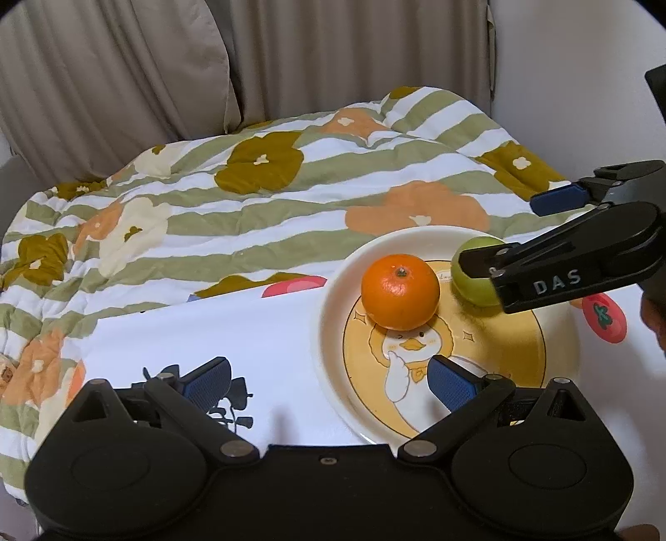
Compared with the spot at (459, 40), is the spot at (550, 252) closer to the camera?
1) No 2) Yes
2) Yes
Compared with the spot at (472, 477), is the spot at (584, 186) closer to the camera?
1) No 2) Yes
1) No
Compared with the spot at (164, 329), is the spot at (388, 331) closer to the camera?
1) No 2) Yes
2) Yes
